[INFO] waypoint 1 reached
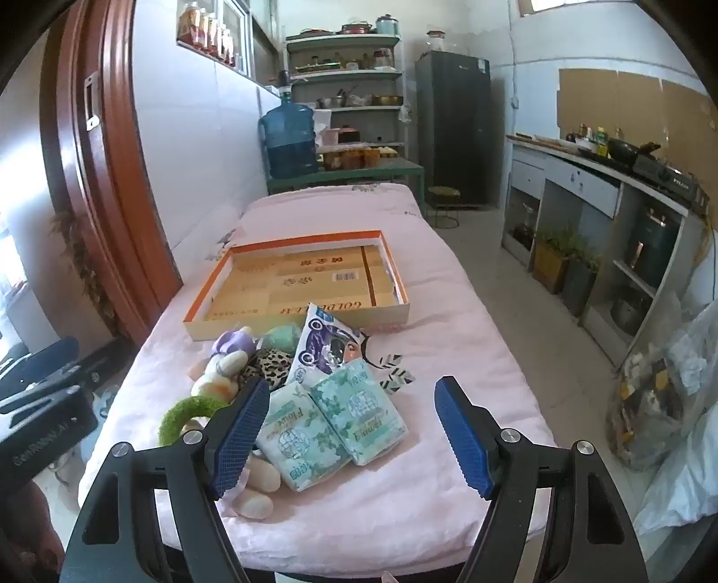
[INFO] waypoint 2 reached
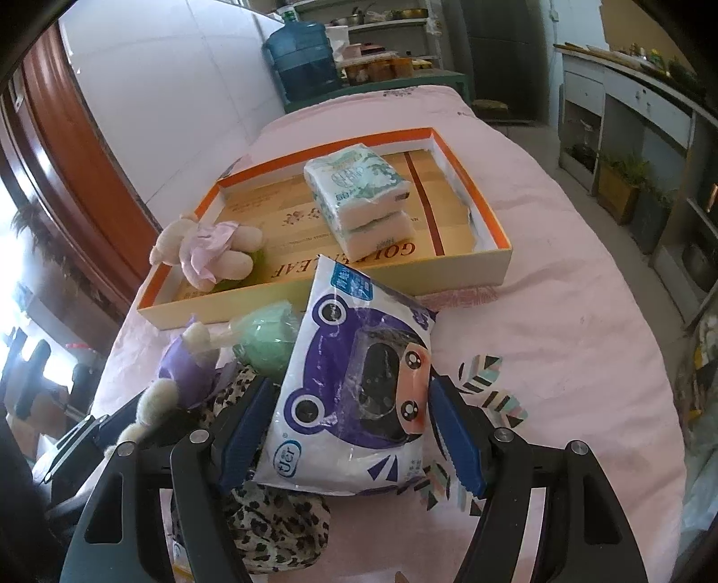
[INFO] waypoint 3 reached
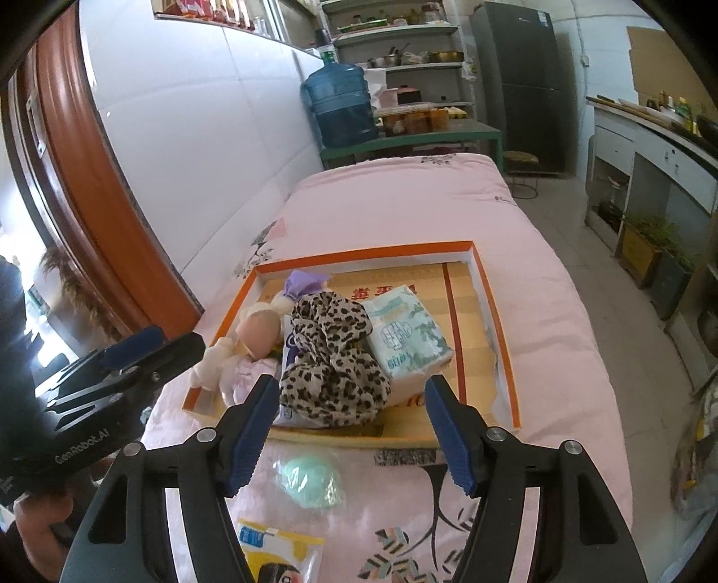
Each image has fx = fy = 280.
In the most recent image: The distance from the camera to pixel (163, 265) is 333 mm.
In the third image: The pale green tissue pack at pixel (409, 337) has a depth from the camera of 204 mm.
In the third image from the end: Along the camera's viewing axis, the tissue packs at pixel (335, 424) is 206 mm out.
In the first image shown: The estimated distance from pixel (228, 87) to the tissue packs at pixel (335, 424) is 1076 mm.
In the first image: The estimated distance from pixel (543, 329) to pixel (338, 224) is 993 mm.
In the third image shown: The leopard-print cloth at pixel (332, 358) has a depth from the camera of 185 mm.
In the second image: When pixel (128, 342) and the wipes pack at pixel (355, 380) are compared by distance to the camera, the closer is the wipes pack at pixel (355, 380).
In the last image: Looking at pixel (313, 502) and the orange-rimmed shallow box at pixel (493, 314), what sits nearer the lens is pixel (313, 502).
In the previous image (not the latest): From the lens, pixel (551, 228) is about 182 mm away.
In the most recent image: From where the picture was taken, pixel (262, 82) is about 592 mm away.
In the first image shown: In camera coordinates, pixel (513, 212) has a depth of 1492 mm.
